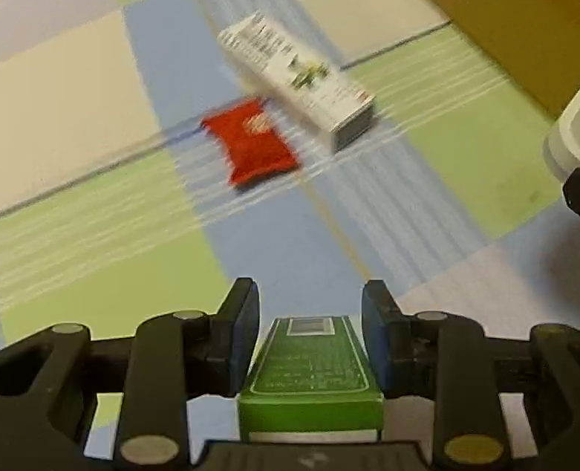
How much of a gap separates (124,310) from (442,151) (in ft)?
0.725

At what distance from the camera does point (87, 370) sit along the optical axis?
94 millimetres

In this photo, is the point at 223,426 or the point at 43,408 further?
the point at 223,426

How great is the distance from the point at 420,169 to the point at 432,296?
0.284ft

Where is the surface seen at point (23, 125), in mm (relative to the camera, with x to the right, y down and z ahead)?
(-211, -81, 395)

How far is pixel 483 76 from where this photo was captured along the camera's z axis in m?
0.376

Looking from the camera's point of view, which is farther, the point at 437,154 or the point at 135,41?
the point at 135,41

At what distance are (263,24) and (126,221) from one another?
17.3cm

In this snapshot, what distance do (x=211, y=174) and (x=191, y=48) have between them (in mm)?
127

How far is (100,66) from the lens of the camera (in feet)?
1.370

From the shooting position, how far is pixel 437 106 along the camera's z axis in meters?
0.365

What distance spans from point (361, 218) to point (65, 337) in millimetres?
249

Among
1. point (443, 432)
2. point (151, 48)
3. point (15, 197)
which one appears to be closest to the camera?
point (443, 432)

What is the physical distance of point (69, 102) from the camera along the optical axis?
402 mm

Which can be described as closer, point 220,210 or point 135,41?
point 220,210

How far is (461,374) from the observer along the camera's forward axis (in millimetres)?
83

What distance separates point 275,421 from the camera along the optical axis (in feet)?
0.337

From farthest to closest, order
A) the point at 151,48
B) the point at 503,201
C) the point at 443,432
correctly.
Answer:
the point at 151,48, the point at 503,201, the point at 443,432

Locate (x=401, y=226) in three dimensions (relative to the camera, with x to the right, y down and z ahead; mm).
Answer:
(65, -5, 323)

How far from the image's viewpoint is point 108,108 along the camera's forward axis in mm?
394

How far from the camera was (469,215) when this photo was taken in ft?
1.052

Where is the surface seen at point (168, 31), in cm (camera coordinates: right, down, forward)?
(-10.2, -16.7, 43.1)

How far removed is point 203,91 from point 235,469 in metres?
0.361
